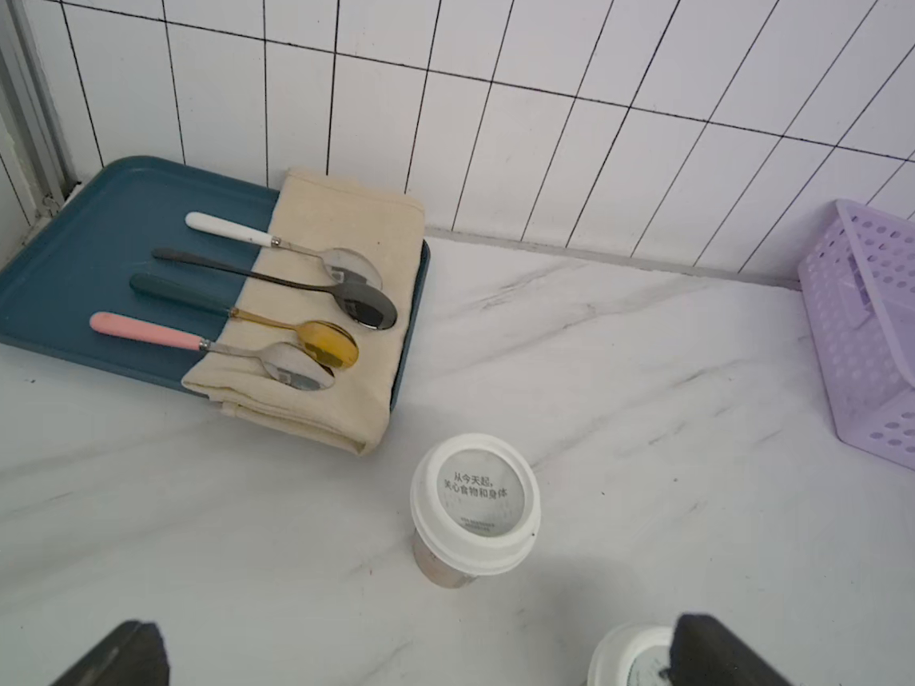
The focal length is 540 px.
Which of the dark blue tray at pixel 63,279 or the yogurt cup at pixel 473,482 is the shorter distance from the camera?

the yogurt cup

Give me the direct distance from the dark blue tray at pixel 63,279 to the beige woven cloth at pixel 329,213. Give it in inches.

8.6 inches

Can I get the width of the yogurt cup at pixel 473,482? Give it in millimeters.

66 millimeters

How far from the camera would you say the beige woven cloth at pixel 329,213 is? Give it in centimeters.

48.6 centimeters

